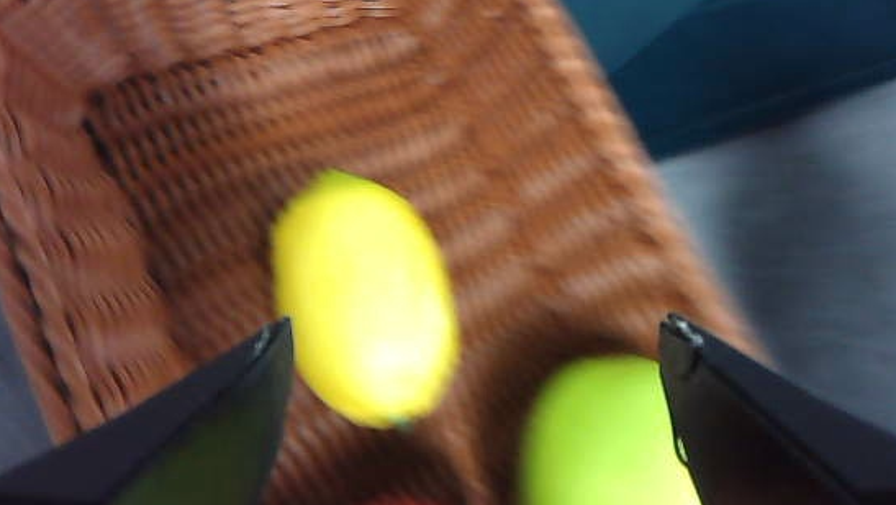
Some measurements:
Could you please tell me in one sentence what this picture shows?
The picture shows a slightly blurry close-up of a brown woven basket holding a yellow lemon-like fruit and a round green fruit, with dark gripper fingers at the lower edges.
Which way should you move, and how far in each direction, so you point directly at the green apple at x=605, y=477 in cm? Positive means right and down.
+3.5, +7.7
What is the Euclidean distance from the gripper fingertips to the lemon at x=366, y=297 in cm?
9.5
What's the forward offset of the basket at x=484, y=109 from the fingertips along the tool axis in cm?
17.9
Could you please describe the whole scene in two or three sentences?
A brown woven basket fills much of the view, with a bright yellow fruit and a green one inside and a bit of something red at the bottom edge. Two dark gripper fingers reach in from the lower left and lower right. Outside the basket, there is a grey surface and a dark teal object at the upper right, and the image is somewhat blurred.
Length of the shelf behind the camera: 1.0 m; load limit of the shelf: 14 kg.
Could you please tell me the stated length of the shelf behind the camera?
It is 1.0 m.
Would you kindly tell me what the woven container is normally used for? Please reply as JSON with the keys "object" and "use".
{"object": "woven basket", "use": "holding or carrying items such as fruit"}
